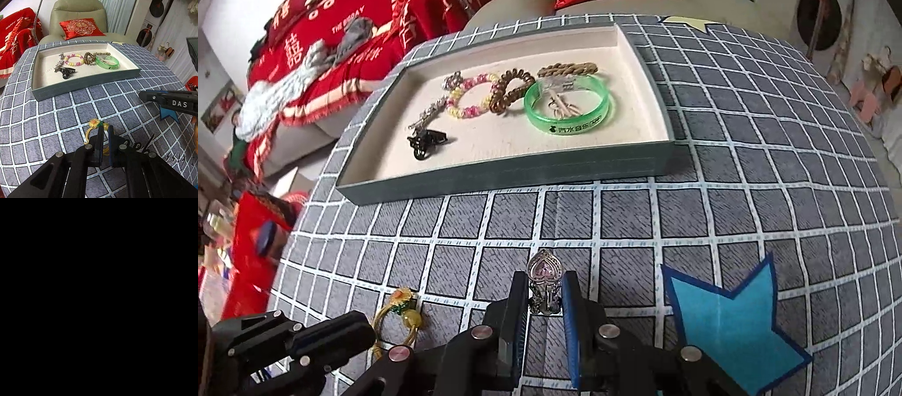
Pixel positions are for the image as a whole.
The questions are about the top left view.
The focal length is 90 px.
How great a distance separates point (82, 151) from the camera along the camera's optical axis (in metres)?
0.069

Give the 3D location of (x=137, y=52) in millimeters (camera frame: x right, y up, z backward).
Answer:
(213, 271, -457)

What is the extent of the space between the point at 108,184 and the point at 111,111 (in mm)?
138

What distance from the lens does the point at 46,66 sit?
24.6 cm

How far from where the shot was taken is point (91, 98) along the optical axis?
0.199 metres

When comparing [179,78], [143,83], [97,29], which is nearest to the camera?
[143,83]

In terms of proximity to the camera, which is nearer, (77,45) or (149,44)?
(77,45)

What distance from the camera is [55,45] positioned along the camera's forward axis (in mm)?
369

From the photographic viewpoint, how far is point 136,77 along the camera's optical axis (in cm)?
28.0

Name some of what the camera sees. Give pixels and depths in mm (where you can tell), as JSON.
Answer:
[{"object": "yellow flower hair tie", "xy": [95, 124]}, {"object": "beige armchair", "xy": [77, 13]}, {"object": "red embroidered cushion", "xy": [80, 28], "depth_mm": 740}]

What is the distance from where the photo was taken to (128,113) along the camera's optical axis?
189mm

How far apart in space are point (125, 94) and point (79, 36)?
820 mm

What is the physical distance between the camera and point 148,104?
0.215 m

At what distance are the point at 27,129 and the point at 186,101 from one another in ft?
0.806

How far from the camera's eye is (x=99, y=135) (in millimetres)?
91

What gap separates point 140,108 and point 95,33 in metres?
0.929

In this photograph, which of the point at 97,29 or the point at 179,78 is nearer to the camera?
the point at 97,29

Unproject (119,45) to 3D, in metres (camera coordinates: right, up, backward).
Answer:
(0.108, 0.307, -0.465)
